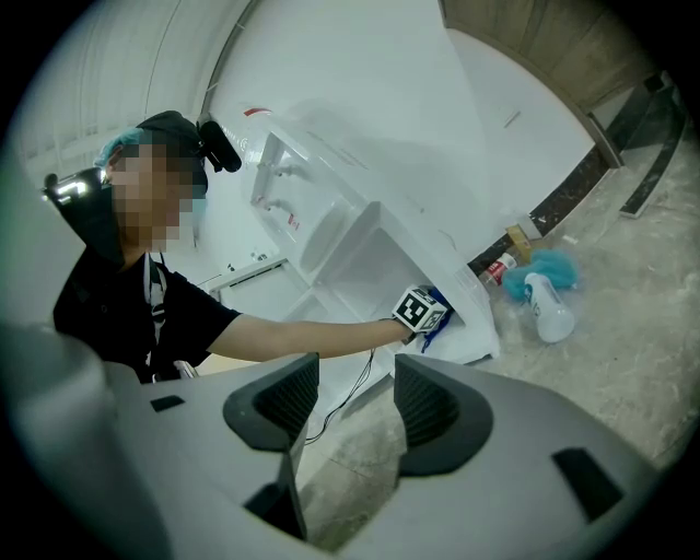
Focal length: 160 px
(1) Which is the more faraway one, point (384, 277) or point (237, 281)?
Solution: Of point (384, 277) and point (237, 281), the one with the larger depth is point (237, 281).
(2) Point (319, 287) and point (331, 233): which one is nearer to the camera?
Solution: The nearer to the camera, of point (319, 287) and point (331, 233), is point (331, 233).
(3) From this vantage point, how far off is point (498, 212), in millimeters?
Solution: The camera is separated from point (498, 212) by 400 mm.
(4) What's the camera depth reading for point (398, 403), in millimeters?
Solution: The estimated depth of point (398, 403) from the camera is 99 mm.
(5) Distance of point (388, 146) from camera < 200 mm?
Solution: no
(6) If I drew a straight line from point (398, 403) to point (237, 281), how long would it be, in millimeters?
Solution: As the crow flies, point (398, 403) to point (237, 281) is 945 mm.
